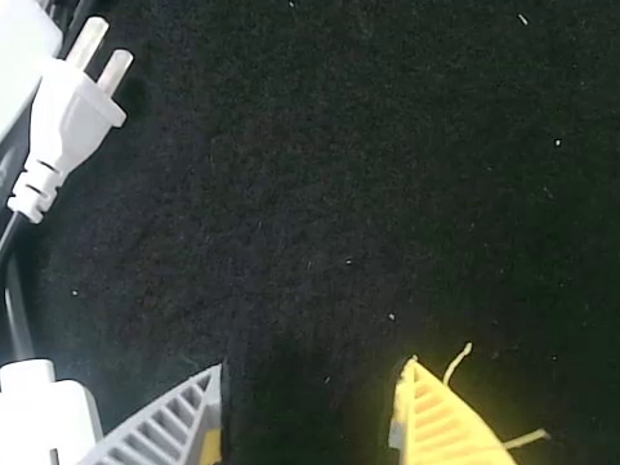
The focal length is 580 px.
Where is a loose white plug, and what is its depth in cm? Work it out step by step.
Pixel: (72, 119)
Edges: (32, 112), (109, 130)
Span in the image = √((109 − 32)² + (130 − 112)²) = 79 px
Physical span ≈ 1.9 cm
Distance = focal length × physical span ÷ span in the image = 580 × 1.9 ÷ 79 = 13.9 cm
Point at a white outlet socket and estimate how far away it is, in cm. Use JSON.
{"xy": [19, 443], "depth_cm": 12.5}
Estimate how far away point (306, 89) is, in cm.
17.2
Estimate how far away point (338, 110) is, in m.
0.172
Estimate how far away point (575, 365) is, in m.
0.158
